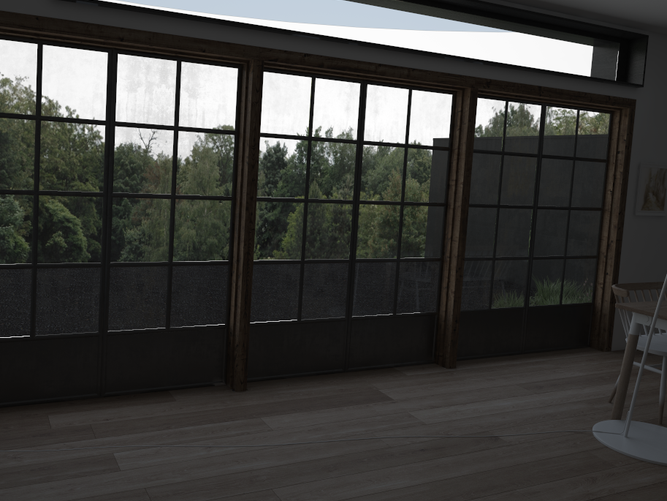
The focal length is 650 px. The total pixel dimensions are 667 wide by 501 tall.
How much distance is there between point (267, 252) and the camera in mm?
4426

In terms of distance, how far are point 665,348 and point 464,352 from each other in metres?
1.50

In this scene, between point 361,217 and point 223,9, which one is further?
point 361,217

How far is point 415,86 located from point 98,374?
3.00 m

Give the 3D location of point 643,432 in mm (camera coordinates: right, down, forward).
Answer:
(1880, 1099, 4125)

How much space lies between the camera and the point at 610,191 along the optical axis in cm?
594

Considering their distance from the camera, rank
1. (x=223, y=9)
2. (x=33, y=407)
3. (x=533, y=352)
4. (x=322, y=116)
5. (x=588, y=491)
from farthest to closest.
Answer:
1. (x=533, y=352)
2. (x=322, y=116)
3. (x=223, y=9)
4. (x=33, y=407)
5. (x=588, y=491)

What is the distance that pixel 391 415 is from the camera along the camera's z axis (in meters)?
4.10

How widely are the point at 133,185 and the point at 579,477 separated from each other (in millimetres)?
2976

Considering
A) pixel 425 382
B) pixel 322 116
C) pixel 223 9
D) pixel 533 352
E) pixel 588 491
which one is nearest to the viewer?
pixel 588 491

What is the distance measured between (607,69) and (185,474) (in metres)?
4.86

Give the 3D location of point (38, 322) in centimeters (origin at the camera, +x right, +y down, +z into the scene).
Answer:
(-175, 43, 375)

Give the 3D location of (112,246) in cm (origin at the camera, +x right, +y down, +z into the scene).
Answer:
(-136, -2, 390)

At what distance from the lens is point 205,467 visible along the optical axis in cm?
321

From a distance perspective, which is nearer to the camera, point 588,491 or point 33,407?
point 588,491

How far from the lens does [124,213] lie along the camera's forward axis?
154 inches

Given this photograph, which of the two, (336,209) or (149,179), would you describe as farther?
(336,209)

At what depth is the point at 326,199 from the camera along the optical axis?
459cm

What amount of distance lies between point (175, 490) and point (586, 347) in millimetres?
4388

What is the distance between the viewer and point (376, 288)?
16.1 feet

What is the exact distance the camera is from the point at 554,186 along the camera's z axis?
5.67 metres

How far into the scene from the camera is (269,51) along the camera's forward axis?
4.06m

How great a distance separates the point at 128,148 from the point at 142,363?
53.9 inches
